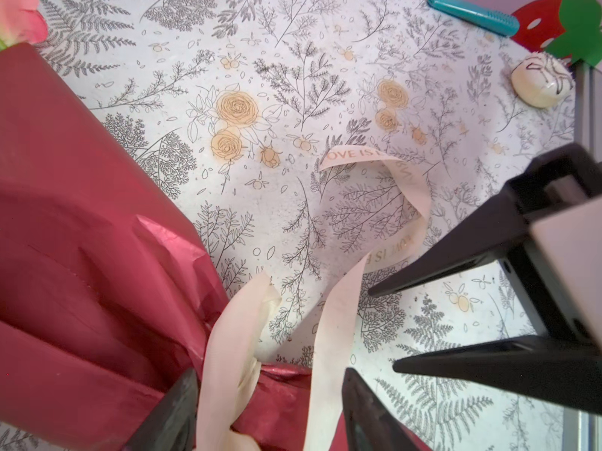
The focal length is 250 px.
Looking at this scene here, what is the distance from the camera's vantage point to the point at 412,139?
293mm

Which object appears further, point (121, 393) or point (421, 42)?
point (421, 42)

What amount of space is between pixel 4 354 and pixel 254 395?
0.356ft

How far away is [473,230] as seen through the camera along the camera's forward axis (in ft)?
0.416

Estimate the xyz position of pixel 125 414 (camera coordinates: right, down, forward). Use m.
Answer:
(-0.077, 0.077, 0.098)

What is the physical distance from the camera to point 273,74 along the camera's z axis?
0.265 meters

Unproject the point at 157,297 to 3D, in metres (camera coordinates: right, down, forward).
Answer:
(-0.071, 0.033, 0.115)

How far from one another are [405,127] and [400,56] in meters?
0.104

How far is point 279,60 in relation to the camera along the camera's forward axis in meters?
0.274

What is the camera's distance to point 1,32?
6.37 inches

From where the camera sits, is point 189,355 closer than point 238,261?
Yes

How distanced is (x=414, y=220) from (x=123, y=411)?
0.253 m

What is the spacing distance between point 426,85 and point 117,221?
14.19 inches

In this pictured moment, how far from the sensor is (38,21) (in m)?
0.173

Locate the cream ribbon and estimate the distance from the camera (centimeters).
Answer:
[355, 153], 26.1 centimeters

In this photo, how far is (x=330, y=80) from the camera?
0.940ft

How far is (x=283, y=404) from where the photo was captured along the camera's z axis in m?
0.129

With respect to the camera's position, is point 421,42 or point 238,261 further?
point 421,42
